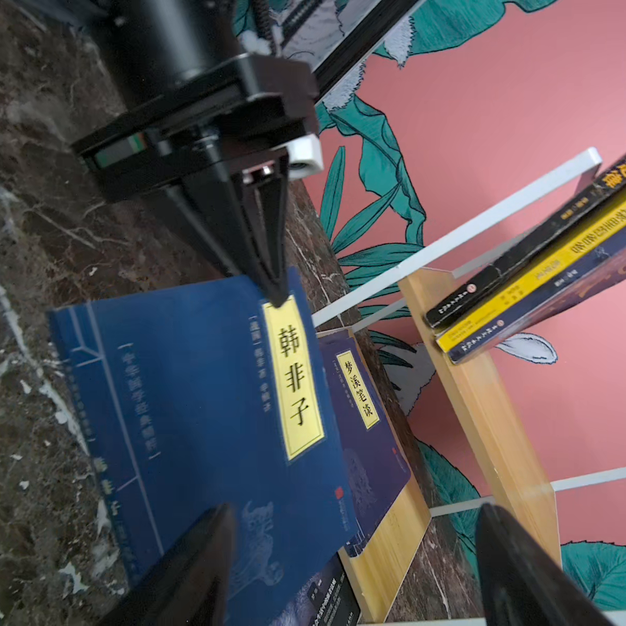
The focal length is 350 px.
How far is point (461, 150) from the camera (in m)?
0.599
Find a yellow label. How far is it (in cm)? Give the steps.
Pixel: (302, 429)
Endpoints: (282, 304), (306, 449)
Span in pixels = √((306 − 282)² + (449 − 304)²) = 147 px
Physical span ≈ 8.7 cm
Distance = focal length × physical span / span in pixels = 350 × 8.7 / 147 = 20.7 cm
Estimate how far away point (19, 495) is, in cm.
20.8
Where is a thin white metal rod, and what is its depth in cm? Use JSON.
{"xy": [588, 157], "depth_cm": 23.3}
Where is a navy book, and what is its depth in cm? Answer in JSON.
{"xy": [198, 374], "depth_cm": 16.8}
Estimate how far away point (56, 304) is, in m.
0.266
